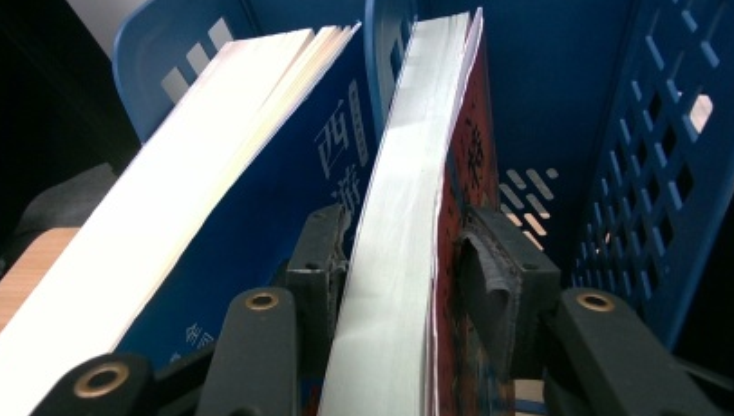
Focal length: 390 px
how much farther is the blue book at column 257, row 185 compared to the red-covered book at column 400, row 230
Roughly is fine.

4 cm

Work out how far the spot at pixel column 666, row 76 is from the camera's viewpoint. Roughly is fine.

12 cm

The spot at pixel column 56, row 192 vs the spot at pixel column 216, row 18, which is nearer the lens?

The spot at pixel column 216, row 18

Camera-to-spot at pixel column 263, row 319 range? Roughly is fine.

6 cm

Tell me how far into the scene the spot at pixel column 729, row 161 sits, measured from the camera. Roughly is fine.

9 cm

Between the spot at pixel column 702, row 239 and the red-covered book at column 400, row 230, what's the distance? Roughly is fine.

8 cm

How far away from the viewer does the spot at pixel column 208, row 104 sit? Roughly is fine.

14 cm

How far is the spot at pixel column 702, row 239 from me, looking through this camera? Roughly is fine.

10 cm

